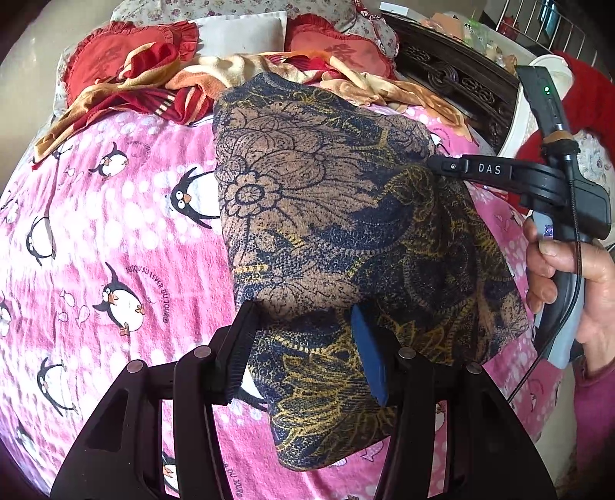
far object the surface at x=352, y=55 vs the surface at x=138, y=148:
The surface at x=352, y=55
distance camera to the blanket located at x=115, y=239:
15 cm
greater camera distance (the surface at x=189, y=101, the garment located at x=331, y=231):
The surface at x=189, y=101
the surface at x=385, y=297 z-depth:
12 cm
